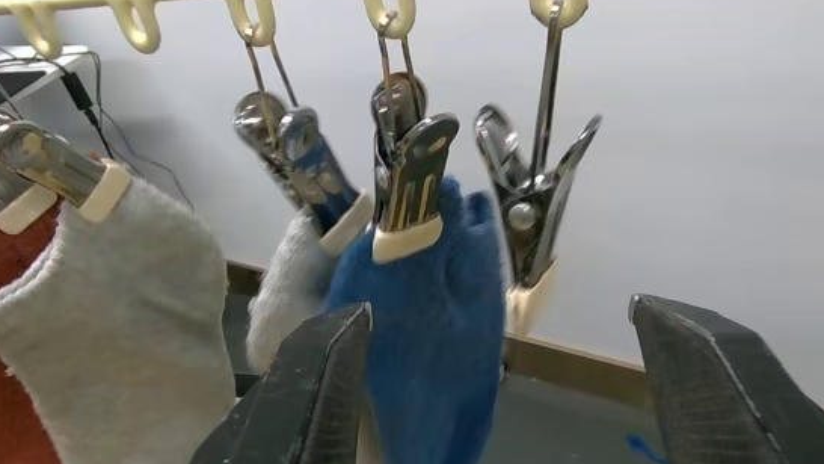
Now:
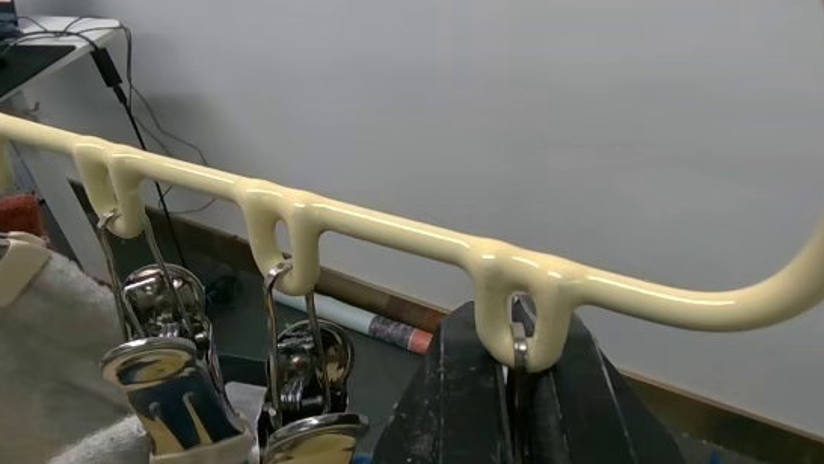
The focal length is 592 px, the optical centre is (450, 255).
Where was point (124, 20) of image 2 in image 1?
[91, 45]
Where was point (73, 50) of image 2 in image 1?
[44, 75]
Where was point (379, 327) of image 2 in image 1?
hidden
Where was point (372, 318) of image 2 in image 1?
hidden
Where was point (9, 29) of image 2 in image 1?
out of view
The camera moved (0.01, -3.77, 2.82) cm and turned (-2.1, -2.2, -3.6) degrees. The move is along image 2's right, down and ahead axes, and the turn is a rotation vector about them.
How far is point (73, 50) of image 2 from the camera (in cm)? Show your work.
Same point in image 1: (44, 75)
Lens distortion: small
Without the rotation = (44, 75) rotated by (2.1, 2.2, 3.6) degrees = (84, 32)
Shift in y = 32 − 50 = -18 px
Pixels from centre = 32 − 255 = -223 px
Depth = (focal length × move down − pixels from centre × move ahead) ÷ shift = (592 × (-3.77) − (-223) × 2.82) ÷ (-18) = (-2231.84 − (-628.86)) ÷ (-18) = -1602.98 ÷ (-18) = 89.1 cm
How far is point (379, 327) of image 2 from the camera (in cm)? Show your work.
Same point in image 1: hidden, so can't triangulate
Estimated depth ≈ 117.9 cm
